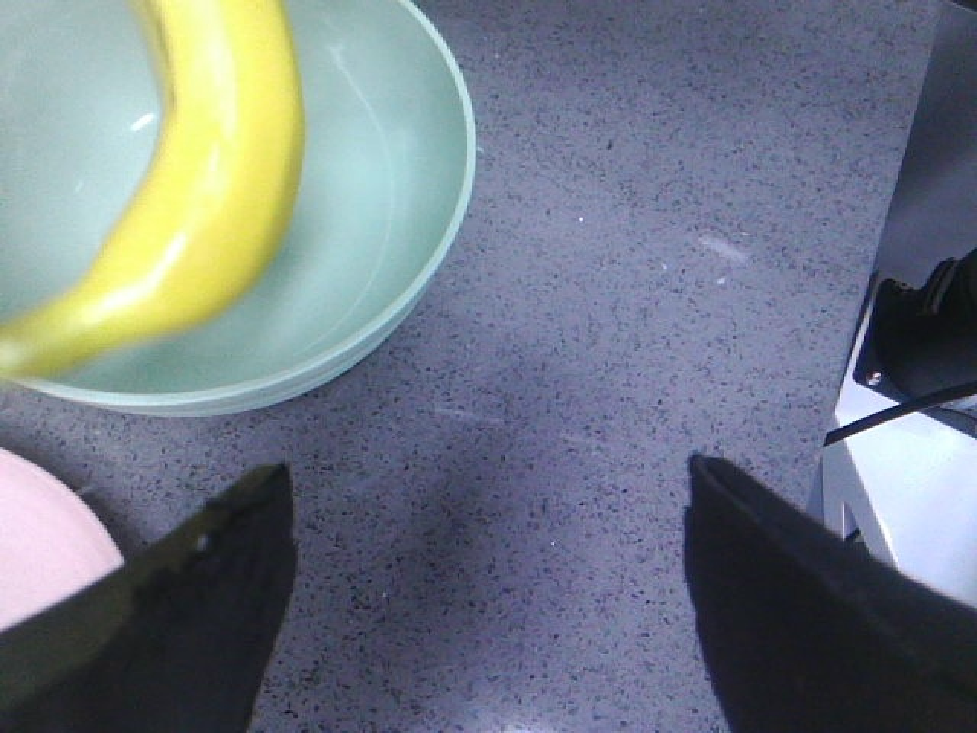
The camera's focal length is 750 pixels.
Query: For the shortest reach from an image edge to the plate seen at 55,548, should the arm enter from the left or right edge?
Result: Left.
Query: The plate seen at 55,548 would fall on which page of a book spread, right or left, if the image is printed mirrored?
Result: Right.
